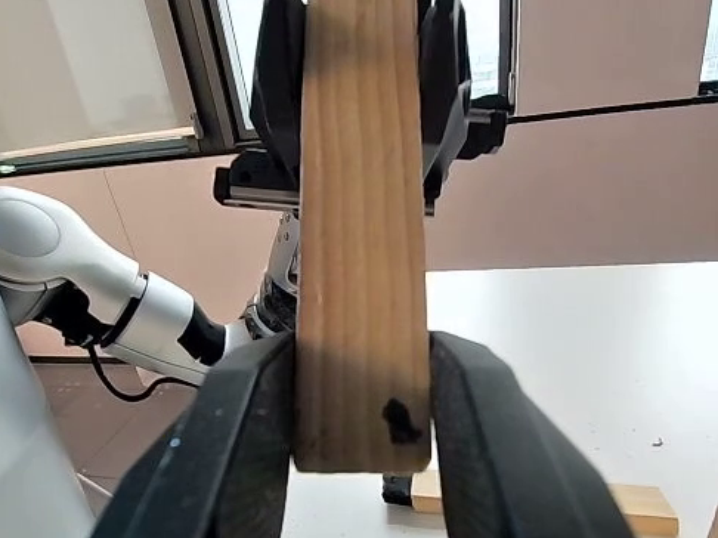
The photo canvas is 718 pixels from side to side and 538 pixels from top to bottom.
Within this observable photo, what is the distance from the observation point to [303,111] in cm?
12.4

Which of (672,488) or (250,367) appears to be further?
(672,488)

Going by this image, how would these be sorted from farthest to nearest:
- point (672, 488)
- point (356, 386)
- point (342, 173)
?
point (672, 488), point (342, 173), point (356, 386)

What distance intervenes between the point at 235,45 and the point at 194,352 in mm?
1558

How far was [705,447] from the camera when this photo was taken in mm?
405

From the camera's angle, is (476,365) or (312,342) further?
(312,342)

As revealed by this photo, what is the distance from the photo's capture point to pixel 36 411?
0.300 m

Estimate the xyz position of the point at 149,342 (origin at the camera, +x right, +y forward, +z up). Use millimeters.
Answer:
(-169, 367, -60)

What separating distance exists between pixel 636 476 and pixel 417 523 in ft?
0.676

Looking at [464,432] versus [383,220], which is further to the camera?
[383,220]

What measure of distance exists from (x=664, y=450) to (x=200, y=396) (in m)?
0.490

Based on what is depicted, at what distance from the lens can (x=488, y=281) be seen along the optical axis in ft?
2.689

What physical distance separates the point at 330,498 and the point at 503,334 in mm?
355

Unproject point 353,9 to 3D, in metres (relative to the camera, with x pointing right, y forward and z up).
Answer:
(-0.001, 0.137, 0.073)

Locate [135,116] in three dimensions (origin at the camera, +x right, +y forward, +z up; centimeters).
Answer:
(-84.1, 180.2, 56.9)

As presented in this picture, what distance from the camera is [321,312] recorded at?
0.099 metres

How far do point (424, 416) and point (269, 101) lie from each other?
0.304ft

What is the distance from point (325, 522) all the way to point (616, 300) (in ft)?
1.839

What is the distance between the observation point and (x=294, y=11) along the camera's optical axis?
13.0 centimetres

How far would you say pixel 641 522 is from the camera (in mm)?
335

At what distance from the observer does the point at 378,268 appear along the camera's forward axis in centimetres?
10.4

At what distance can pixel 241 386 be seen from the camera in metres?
0.072

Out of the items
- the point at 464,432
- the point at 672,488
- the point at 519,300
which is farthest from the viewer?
the point at 519,300
